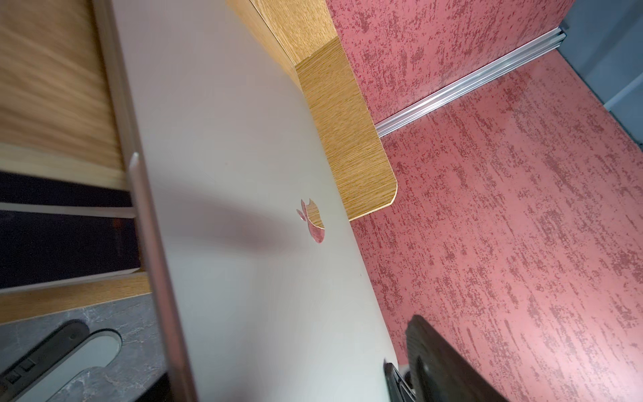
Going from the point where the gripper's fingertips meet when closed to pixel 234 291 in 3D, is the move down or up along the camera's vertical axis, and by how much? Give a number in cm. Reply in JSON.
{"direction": "up", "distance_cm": 2.2}

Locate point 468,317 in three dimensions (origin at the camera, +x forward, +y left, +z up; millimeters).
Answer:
(589, -388, -290)

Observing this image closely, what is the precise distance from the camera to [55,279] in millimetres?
145

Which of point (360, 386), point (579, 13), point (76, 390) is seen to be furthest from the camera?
point (579, 13)

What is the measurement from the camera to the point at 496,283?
1.897ft

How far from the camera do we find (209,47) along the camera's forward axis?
0.120 m

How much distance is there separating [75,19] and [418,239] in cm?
72.6

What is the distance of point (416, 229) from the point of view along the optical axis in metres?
0.680

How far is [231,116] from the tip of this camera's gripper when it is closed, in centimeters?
9.9

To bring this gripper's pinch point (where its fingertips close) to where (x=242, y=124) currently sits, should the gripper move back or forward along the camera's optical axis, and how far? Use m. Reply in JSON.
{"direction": "forward", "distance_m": 0.023}

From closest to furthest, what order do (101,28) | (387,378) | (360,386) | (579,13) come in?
(101,28), (360,386), (387,378), (579,13)

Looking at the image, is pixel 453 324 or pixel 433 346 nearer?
pixel 433 346

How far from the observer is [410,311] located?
0.644 metres

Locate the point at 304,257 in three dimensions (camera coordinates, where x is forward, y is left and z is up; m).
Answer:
(0.129, 0.008, -0.031)

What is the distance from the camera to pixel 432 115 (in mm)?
723

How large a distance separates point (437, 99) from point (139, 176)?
81.8cm

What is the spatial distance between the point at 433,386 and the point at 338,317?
71 mm

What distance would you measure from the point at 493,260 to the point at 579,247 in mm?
175

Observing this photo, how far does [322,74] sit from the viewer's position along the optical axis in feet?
1.115

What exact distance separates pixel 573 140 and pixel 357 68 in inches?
22.78

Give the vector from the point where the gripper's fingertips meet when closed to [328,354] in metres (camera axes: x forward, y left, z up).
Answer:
(0.020, -0.004, -0.023)

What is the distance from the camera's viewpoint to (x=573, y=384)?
49.3cm

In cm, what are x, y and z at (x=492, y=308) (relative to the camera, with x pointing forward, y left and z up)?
(57.2, -44.1, -26.1)

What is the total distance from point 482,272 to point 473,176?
0.250 metres

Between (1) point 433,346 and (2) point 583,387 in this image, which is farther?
(2) point 583,387

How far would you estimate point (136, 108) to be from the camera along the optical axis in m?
0.066

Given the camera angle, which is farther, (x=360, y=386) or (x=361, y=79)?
(x=361, y=79)
